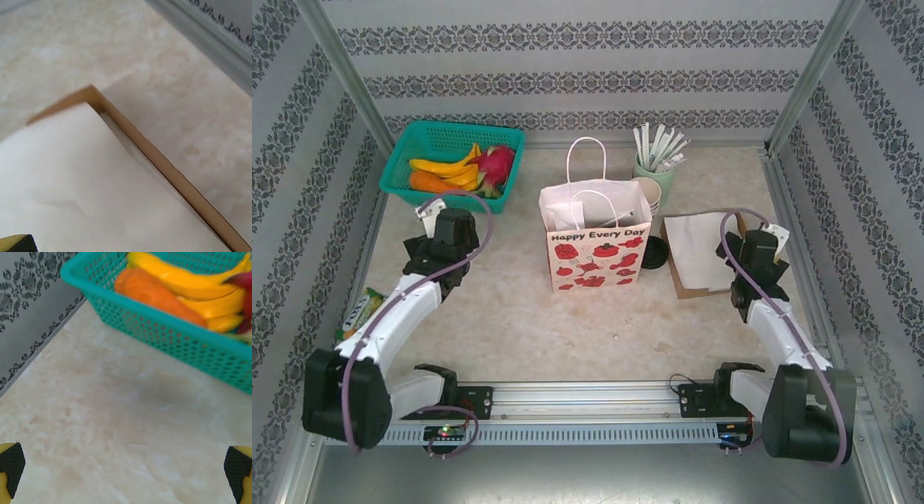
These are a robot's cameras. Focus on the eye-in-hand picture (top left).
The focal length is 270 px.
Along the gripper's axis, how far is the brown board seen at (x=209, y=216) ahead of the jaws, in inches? Around 3.3 inches to go.
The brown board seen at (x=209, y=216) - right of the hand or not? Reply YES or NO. YES
